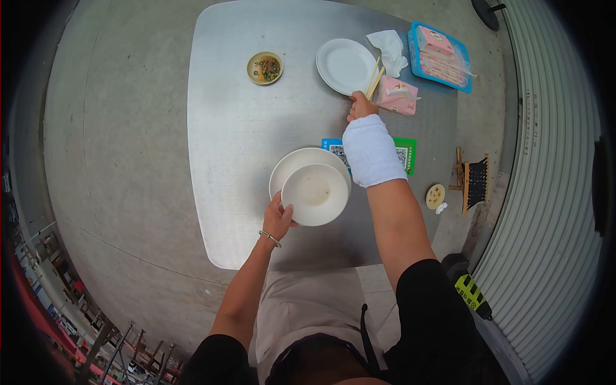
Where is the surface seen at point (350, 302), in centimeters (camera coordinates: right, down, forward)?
(15.1, 38.0, 57.1)

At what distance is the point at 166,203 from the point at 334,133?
1212mm

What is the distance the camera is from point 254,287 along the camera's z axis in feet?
1.240

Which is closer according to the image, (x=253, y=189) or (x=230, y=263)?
(x=253, y=189)

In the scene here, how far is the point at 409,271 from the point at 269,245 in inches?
12.00

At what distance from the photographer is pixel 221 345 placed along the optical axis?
0.230 meters

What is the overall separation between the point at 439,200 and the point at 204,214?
824mm

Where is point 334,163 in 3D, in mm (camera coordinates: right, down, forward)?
(76, -63, 503)

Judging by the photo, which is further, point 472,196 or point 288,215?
point 472,196

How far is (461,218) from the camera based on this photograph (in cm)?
127.6

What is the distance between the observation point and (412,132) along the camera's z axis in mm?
545

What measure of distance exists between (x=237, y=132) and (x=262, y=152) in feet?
0.285

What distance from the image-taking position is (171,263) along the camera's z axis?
1.240m

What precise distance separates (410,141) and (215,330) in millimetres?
703

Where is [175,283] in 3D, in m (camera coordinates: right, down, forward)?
(-1.131, 0.827, 1.313)

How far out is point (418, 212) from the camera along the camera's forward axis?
0.973 ft

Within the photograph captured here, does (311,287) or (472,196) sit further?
(472,196)

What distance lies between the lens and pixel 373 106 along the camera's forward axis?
1.377ft

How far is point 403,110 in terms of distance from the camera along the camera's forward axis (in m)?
0.470

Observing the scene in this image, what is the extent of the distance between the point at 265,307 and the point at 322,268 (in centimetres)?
26.0

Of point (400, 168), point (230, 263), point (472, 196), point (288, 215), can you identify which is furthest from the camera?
point (472, 196)

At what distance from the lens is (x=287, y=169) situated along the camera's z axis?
0.517 metres

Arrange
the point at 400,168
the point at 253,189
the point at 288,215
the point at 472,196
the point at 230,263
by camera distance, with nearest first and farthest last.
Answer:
the point at 400,168
the point at 288,215
the point at 253,189
the point at 230,263
the point at 472,196
